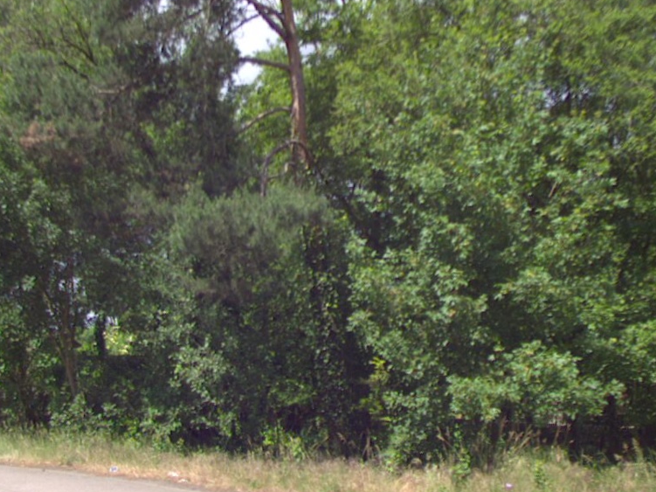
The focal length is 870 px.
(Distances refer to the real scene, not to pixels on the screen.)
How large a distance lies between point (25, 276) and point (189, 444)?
3681 mm

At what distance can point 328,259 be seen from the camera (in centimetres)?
1334

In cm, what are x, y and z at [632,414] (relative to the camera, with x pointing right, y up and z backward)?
(400, -218, -1186)

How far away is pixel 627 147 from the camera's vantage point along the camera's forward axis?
1153 centimetres

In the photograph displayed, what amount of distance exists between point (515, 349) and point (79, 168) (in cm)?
691

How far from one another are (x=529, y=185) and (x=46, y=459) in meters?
7.75

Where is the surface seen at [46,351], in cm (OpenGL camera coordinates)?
(-589, -212, -1763)

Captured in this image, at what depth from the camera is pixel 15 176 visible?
12.8 meters

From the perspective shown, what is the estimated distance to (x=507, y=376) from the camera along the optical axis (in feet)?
31.9

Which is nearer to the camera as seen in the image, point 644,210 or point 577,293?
point 577,293

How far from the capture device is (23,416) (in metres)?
17.9

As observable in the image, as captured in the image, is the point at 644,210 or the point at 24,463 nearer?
the point at 24,463

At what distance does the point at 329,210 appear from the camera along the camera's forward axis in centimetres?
1102

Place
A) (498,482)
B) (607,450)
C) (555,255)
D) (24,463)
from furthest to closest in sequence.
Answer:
(607,450) > (24,463) > (555,255) > (498,482)

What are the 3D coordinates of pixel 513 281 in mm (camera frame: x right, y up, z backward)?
(1935, -384, -9481)

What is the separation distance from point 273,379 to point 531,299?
403cm

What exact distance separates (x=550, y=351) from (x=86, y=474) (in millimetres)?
6177

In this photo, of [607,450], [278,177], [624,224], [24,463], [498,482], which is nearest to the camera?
[498,482]

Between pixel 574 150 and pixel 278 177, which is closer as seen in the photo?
pixel 574 150

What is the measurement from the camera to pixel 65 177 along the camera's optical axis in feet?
47.1

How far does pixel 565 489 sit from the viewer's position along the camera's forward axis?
826cm

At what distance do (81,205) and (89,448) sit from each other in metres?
4.47

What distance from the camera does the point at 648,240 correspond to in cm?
1285
